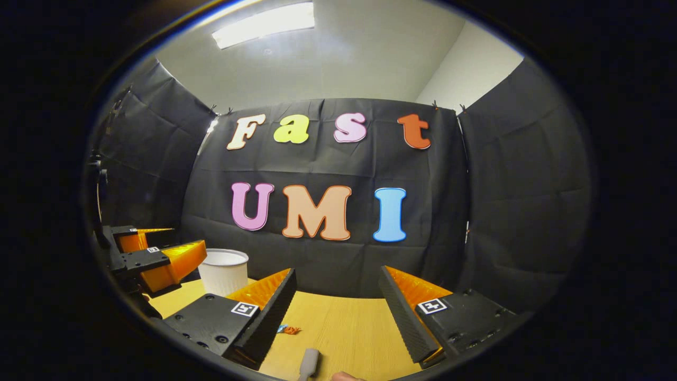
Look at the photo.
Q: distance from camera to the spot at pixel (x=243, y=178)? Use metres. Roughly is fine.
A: About 0.89 metres
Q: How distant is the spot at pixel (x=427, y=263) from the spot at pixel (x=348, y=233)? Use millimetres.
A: About 456 millimetres
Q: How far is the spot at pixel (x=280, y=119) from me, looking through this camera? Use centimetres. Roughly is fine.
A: About 98 centimetres
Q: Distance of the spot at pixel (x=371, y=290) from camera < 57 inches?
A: Yes
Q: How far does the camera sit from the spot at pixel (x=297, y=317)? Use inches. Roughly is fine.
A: About 19 inches
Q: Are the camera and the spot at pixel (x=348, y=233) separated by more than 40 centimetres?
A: Yes
